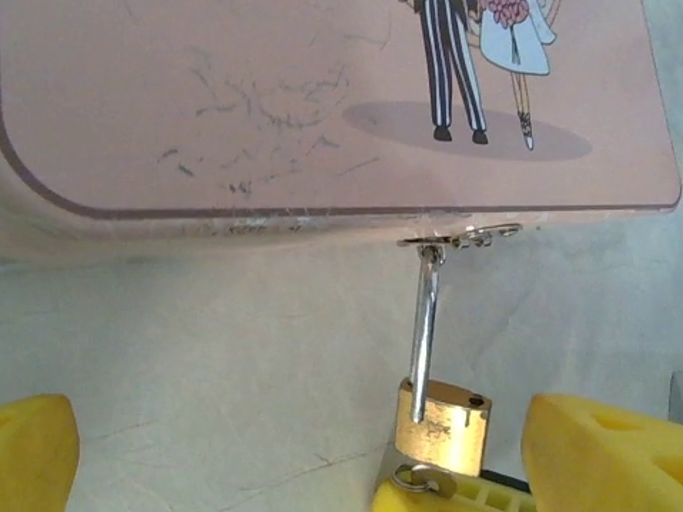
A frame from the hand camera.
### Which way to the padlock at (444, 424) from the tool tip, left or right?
Right.

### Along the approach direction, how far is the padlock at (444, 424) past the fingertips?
6.5 cm.

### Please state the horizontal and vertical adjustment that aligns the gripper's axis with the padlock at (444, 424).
4.8 cm right, 6.9 cm down.

